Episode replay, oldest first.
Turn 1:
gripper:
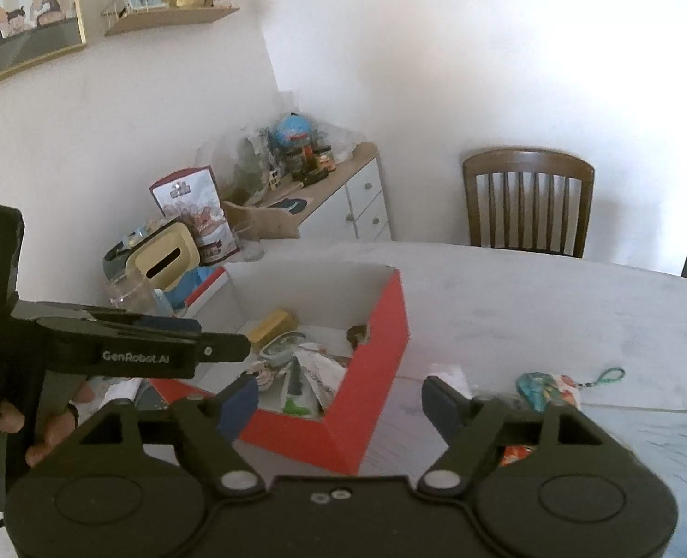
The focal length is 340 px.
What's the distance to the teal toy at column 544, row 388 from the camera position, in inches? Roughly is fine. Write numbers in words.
Eleven inches.

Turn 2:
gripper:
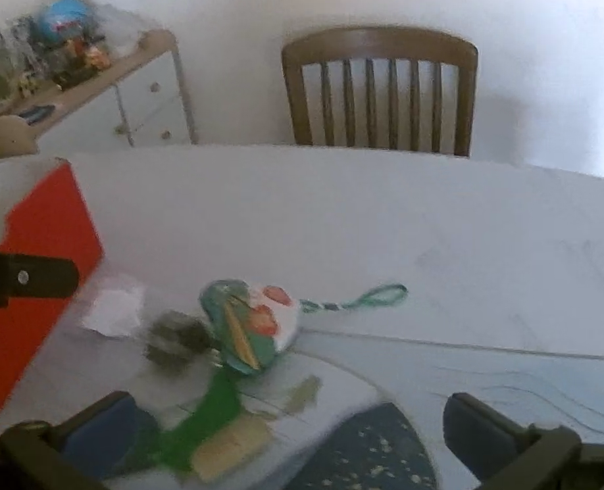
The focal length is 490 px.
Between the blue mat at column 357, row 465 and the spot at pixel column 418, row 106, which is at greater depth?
The spot at pixel column 418, row 106.

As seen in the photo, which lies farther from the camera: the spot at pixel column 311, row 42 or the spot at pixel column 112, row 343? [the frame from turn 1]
The spot at pixel column 311, row 42.

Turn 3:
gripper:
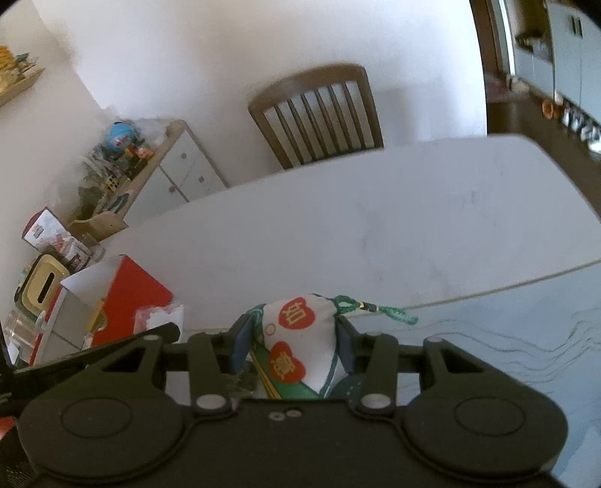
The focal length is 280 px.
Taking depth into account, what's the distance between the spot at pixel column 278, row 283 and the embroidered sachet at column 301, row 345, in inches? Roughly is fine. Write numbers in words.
Nine inches.

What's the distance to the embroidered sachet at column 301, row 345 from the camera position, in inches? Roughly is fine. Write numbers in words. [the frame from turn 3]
Five inches.

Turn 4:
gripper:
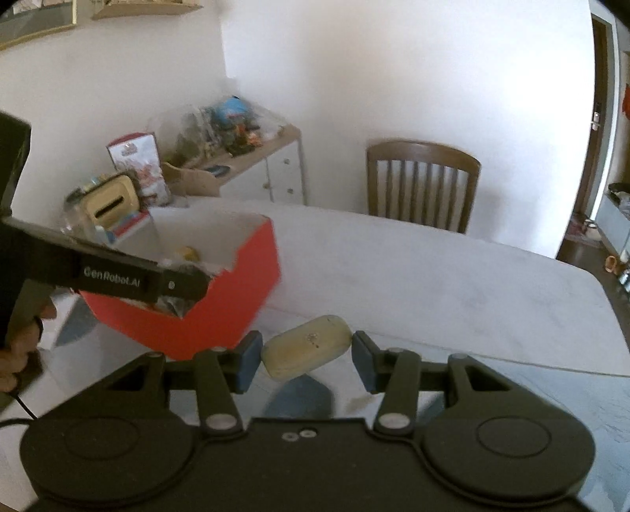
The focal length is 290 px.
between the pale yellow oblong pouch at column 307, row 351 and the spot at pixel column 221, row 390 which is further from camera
The pale yellow oblong pouch at column 307, row 351.

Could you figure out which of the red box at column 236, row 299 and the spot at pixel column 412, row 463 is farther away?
The red box at column 236, row 299.

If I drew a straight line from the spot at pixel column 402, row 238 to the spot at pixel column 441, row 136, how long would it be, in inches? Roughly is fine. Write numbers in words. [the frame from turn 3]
Forty inches.

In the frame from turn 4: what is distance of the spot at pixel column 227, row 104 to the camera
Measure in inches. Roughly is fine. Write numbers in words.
Forty-three inches.

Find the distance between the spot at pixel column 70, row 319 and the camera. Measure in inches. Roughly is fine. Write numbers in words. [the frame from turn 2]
Fifteen inches.

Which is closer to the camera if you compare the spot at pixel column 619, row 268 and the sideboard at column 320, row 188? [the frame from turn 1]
The spot at pixel column 619, row 268.

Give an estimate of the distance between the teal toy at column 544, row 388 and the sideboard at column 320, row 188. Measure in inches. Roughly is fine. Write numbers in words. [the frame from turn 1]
Thirty-two inches.

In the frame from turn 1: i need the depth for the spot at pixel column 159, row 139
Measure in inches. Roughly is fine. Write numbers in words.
Thirty-one inches.

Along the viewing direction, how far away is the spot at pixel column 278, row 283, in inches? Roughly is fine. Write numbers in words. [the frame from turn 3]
Fourteen inches.

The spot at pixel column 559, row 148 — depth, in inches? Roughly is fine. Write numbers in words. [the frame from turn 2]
Forty-five inches.

